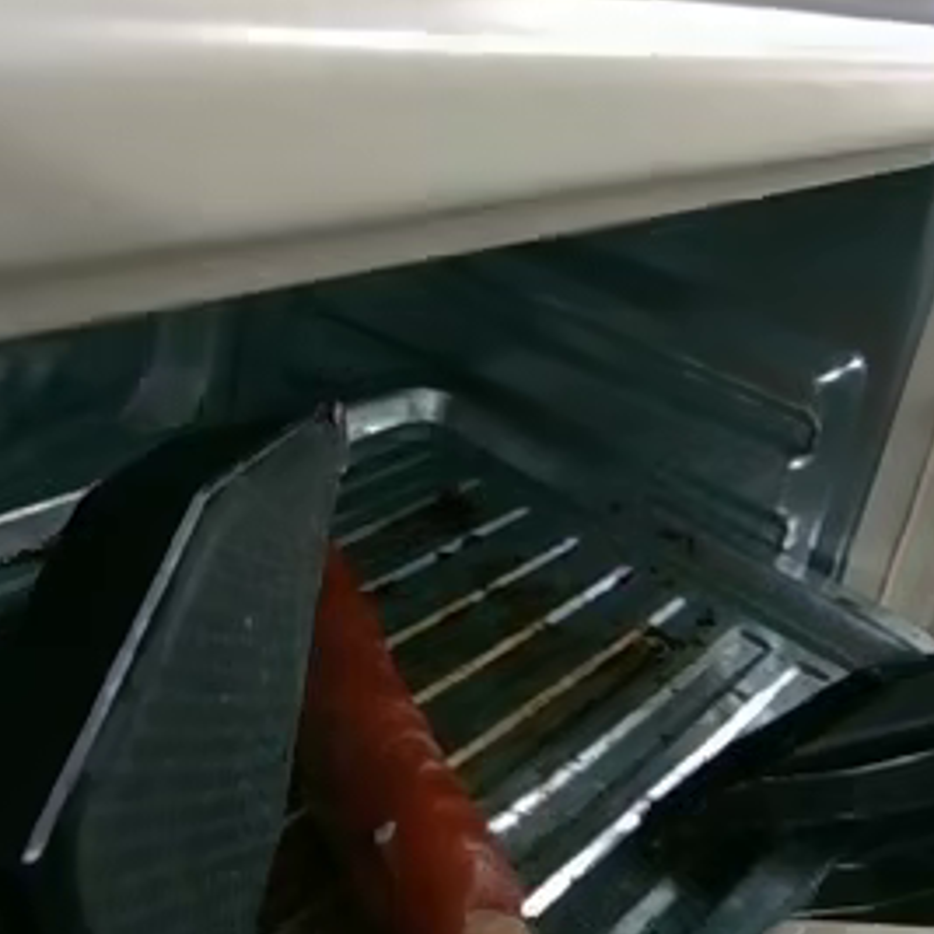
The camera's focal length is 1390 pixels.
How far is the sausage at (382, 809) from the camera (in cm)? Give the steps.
Physical span ≈ 2.1 cm
Edge pixels: (330, 837), (453, 772)
Span in the image = √((453 - 330)² + (837 - 772)²) = 139 px
Distance from the camera = focal length × physical span / span in the image = 1390 × 2.1 / 139 = 21.0 cm
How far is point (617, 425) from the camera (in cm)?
34.1
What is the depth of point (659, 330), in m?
0.33
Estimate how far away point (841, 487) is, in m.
0.31
